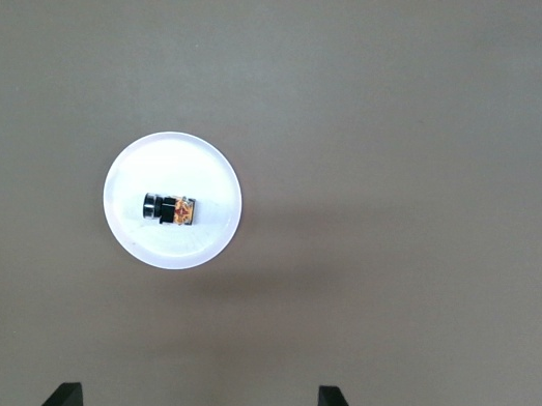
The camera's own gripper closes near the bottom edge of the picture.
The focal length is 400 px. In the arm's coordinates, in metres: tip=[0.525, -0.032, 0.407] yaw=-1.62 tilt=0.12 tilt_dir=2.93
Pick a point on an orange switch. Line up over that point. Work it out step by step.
Orange switch: pixel (169, 208)
Where the gripper would land: (225, 225)
Offset right in the image ≈ -0.073 m
Offset up in the image ≈ 0.026 m
Image right, in the arm's axes = (cos(yaw), sin(yaw)) = (cos(-1.62), sin(-1.62)) = (-0.049, -0.999)
Image up, in the arm's axes = (-sin(yaw), cos(yaw)) = (0.999, -0.049)
Move = offset right × image right + offset up × image up = -0.073 × (-0.049, -0.999) + 0.026 × (0.999, -0.049) = (0.030, 0.072) m
Target = tip + move = (0.525, -0.032) + (0.030, 0.072) = (0.555, 0.040) m
Length of the move = √(0.030² + 0.072²) = 0.078 m
Lined up already (within 0.02 m)? 0.078 ≥ 0.02, so no
